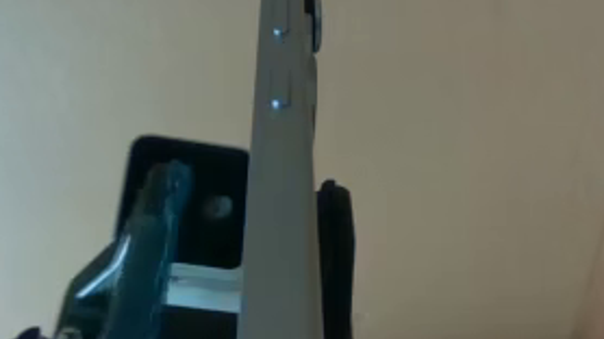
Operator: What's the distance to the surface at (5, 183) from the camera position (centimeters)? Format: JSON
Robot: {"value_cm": 60.7}
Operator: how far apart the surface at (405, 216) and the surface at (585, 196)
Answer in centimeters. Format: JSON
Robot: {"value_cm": 16.3}
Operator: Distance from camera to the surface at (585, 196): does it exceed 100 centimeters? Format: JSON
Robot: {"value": false}
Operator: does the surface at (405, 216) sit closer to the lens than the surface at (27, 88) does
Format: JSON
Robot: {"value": false}
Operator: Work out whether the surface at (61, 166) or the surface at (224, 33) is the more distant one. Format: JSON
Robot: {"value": "surface at (61, 166)"}
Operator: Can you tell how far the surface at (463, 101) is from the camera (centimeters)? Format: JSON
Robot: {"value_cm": 55.5}
